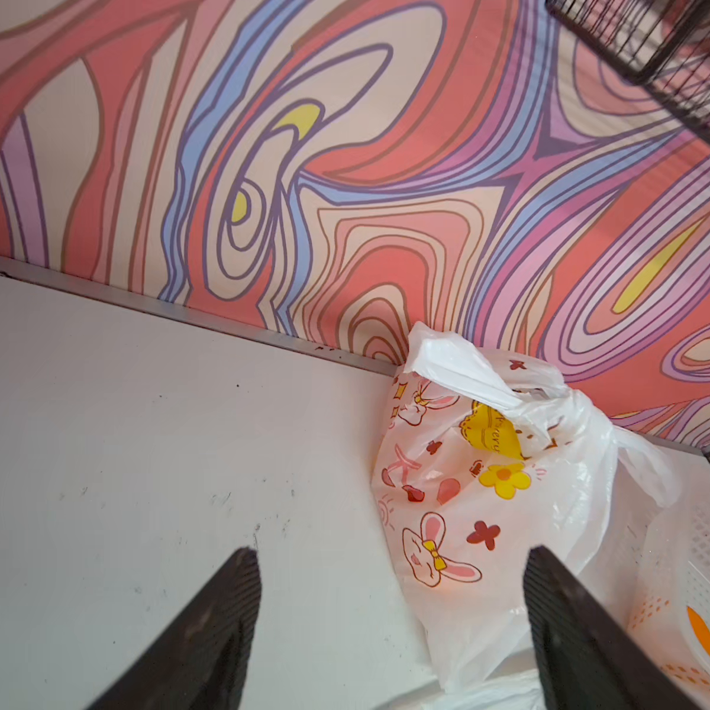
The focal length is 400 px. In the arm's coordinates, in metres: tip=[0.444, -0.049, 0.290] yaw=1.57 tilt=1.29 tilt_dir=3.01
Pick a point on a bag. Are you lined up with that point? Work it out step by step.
Bag: pixel (500, 449)
Where the gripper would land if lowered vertically: (215, 707)
Error right in the image ≈ 0.164 m
Error up in the image ≈ 0.150 m
Image right, in the arm's axes = (cos(yaw), sin(yaw)) = (cos(1.57), sin(1.57)) = (0.001, 1.000)
Image up, in the arm's axes = (-sin(yaw), cos(yaw)) = (-1.000, 0.001)
Move = error right × image right + error up × image up = 0.164 × (0.001, 1.000) + 0.150 × (-1.000, 0.001) = (-0.150, 0.164) m
New position = tip + move = (0.444, -0.049) + (-0.150, 0.164) = (0.294, 0.115) m
Length of the move = √((-0.150)² + 0.164²) = 0.222 m
Lined up (within 0.02 m)? 0.222 ≥ 0.02, so no
